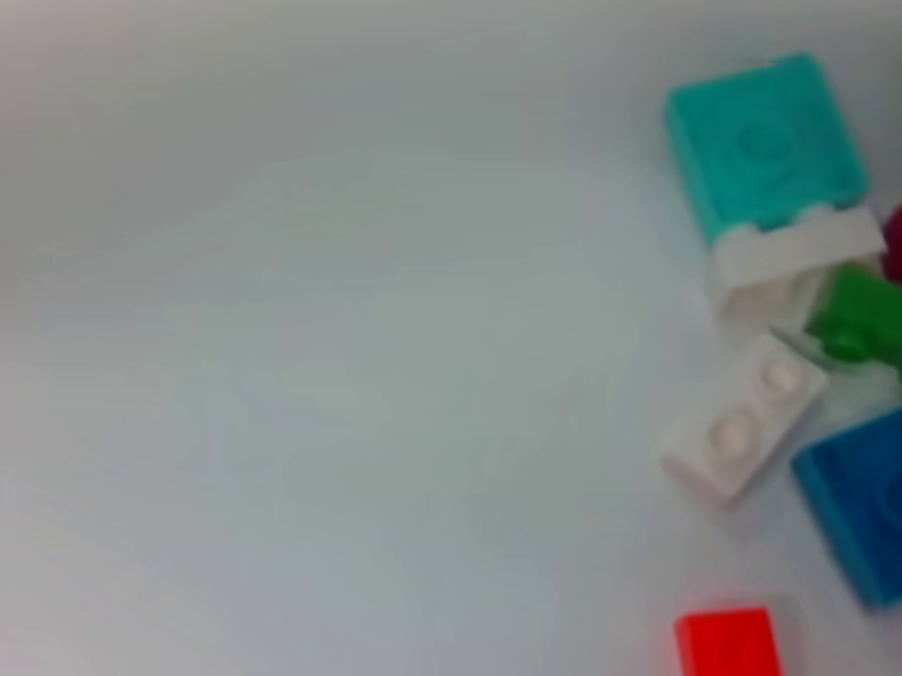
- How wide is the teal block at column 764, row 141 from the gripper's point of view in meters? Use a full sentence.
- The real-world width of the teal block at column 764, row 141 is close to 0.033 m.
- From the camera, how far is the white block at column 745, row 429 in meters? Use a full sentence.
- The white block at column 745, row 429 is at a depth of 0.222 m.
